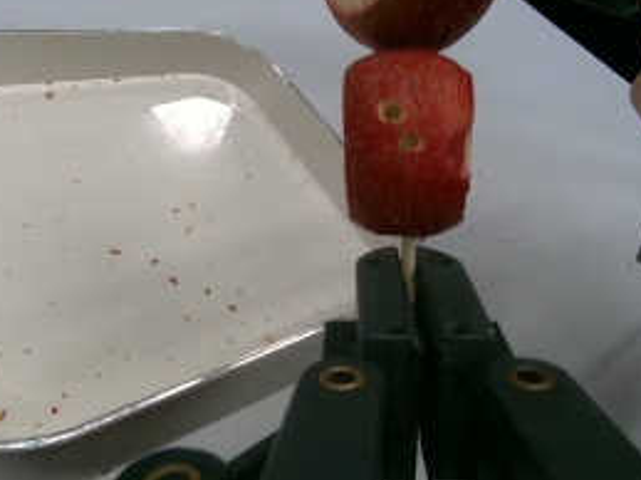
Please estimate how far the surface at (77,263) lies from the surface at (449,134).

~12.2 cm

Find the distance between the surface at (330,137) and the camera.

~21.4 cm

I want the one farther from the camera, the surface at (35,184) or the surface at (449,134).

The surface at (35,184)

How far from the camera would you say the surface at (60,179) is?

~18.0 cm

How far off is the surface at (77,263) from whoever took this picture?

~16.1 cm

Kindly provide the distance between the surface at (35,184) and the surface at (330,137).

~10.4 cm

